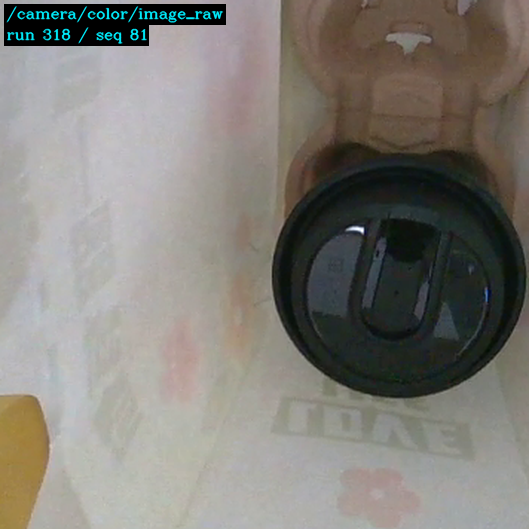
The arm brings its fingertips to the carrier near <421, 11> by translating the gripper 4.9 cm right, 3.5 cm up and 23.2 cm forward.
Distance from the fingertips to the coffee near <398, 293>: 10.4 cm.
